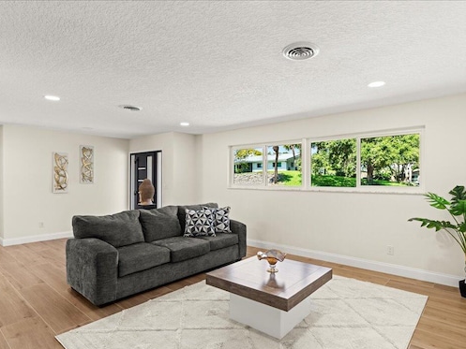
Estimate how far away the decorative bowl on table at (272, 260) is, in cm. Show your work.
Opposite edges: (256, 255), (286, 255)
Actual size ≈ 28.4 cm
Apparent size = 286 − 256 = 30 px
Focal length ≈ 290 px
Distance = focal length × actual size / apparent size = 290 × 28.4 / 30 = 274.5 cm
